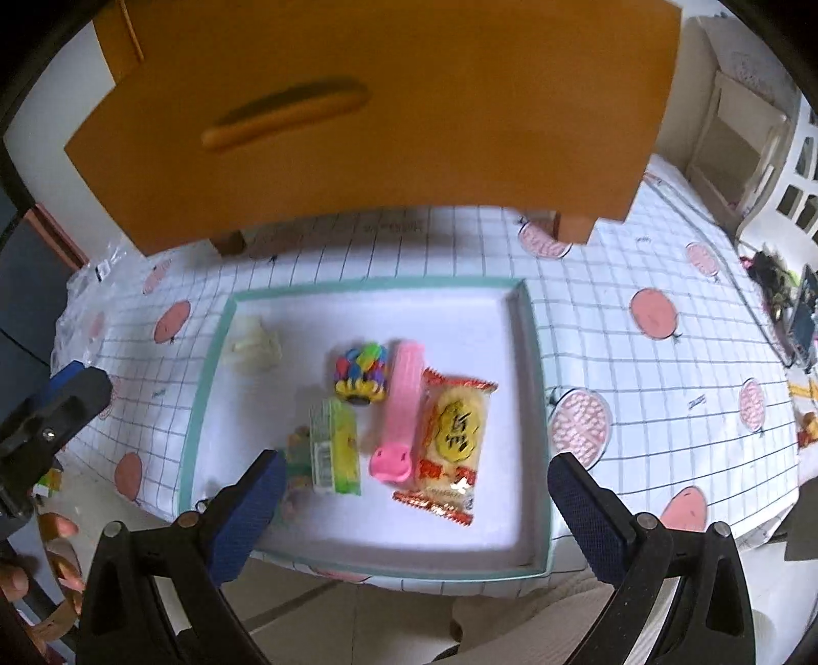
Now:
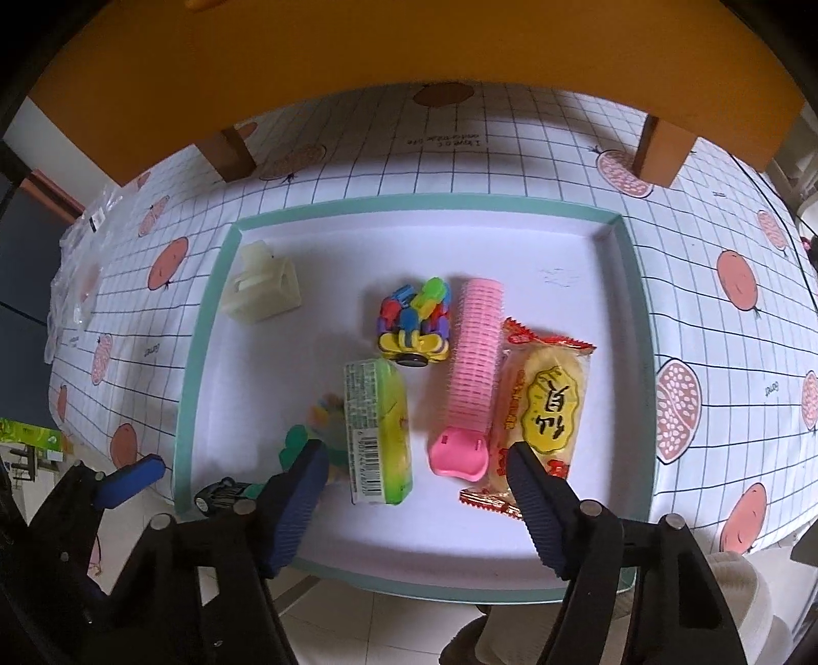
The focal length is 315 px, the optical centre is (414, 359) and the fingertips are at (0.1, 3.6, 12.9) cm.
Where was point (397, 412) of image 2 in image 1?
[345, 434]
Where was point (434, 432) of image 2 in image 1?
[374, 450]
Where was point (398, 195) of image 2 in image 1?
[355, 279]
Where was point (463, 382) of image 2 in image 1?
[393, 413]
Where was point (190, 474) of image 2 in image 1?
[191, 493]
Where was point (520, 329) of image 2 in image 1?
[435, 375]
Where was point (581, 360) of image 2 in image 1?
[483, 395]
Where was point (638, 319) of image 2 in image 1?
[535, 362]
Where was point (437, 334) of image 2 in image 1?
[374, 380]
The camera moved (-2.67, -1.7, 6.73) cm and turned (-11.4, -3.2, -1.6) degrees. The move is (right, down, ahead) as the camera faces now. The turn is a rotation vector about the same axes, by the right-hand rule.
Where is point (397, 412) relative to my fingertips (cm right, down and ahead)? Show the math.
Same point in image 1: (345, 434)
Lens distortion: small
Corrected for the turn = (345, 434) rotated by (11.4, 3.2, 1.6) degrees = (364, 368)
Parallax in y = 368 - 412 = -44 px
Pixels from centre = 368 - 359 = 9 px
Depth = (focal length * move down - pixels from centre * move ahead) / parallax = (315 * (-1.7) - 9 * 6.73) / (-44) = (-535.5 - 60.57) / (-44) = -596.07 / (-44) = 13.5 cm
Right of the camera = (x - centre x) * depth / focal length = (397 - 414) * 13.5 / 315 = -0.7 cm
Down from the camera = (y - centre y) * depth / focal length = (412 - 359) * 13.5 / 315 = 2.3 cm
Offset = (right, down, depth) - fingertips = (-0.7, 2.3, 13.5) - (0.1, 3.6, 12.9) = (-0.8, -1.3, 0.6) cm
Between the fingers? maybe
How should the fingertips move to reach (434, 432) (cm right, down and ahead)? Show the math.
Same point in image 1: (374, 450)
Lens distortion: small
Corrected for the turn = (374, 450) rotated by (11.4, 3.2, 1.6) degrees = (391, 384)
Parallax in y = 384 - 432 = -48 px
Pixels from centre = 384 - 359 = 25 px
Depth = (focal length * move down - pixels from centre * move ahead) / parallax = (315 * (-1.7) - 25 * 6.73) / (-48) = (-535.5 - 168.25) / (-48) = -703.75 / (-48) = 14.7 cm
Right of the camera = (x - centre x) * depth / focal length = (434 - 414) * 14.7 / 315 = 0.9 cm
Down from the camera = (y - centre y) * depth / focal length = (432 - 359) * 14.7 / 315 = 3.4 cm
Offset = (right, down, depth) - fingertips = (0.9, 3.4, 14.7) - (0.1, 3.6, 12.9) = (0.8, -0.2, 1.8) cm
Between the fingers? no
